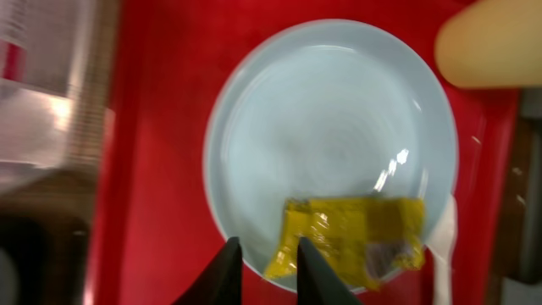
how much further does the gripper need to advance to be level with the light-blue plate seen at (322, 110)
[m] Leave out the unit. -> 0.120
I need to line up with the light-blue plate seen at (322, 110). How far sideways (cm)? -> right: 3.7
